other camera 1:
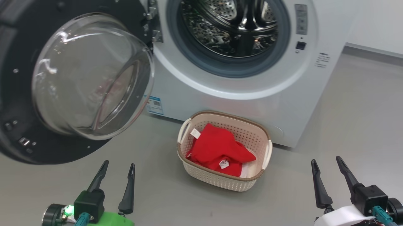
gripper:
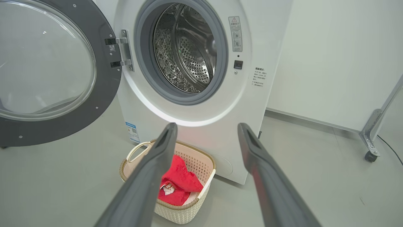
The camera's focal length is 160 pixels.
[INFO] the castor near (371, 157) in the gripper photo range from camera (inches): 28.4
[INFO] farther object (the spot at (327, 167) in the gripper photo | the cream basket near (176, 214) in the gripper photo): spot at (327, 167) in the gripper photo
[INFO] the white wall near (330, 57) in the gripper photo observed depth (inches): 29.0
